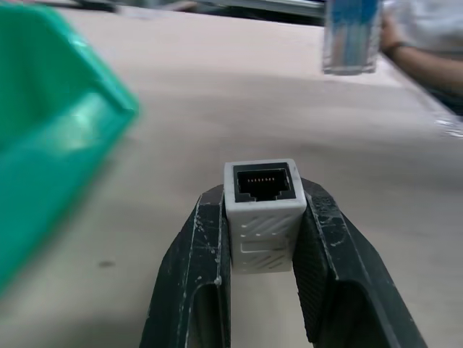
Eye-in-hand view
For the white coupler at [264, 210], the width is 2 cm.
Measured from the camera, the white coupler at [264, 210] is 7 cm away.
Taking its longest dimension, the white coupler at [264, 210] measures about 3 cm.
